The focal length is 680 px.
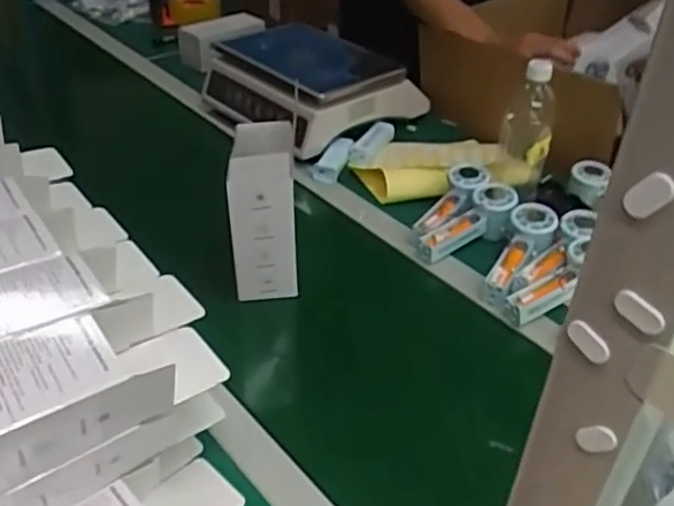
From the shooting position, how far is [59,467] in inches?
18.19

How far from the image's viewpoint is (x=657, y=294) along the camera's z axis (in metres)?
0.228

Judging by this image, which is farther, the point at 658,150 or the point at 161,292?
the point at 161,292

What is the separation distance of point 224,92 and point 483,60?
1.415 ft

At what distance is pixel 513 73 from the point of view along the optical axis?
1.149 meters

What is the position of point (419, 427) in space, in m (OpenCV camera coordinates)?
(0.111, 0.234, 0.920)

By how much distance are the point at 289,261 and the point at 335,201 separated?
0.224 m

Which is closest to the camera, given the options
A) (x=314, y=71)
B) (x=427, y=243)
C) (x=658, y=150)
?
(x=658, y=150)

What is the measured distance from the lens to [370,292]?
962mm

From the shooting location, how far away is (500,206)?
0.910 metres

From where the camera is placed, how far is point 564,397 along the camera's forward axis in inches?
10.92

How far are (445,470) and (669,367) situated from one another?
70.6 cm

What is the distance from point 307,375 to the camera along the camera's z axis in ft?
3.191

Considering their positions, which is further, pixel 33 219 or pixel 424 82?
pixel 424 82

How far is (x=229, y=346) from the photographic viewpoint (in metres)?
1.010

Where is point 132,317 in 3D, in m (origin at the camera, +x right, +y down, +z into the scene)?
(-0.156, 0.050, 0.523)

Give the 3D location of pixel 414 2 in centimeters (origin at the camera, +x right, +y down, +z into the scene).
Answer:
(15.7, -50.7, 138.8)

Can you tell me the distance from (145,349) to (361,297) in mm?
448

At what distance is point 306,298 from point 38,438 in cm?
60.0

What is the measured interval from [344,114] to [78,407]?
751mm

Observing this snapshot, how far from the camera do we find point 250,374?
101.1 cm

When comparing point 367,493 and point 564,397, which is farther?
point 367,493

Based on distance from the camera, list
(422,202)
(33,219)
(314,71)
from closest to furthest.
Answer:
1. (33,219)
2. (422,202)
3. (314,71)
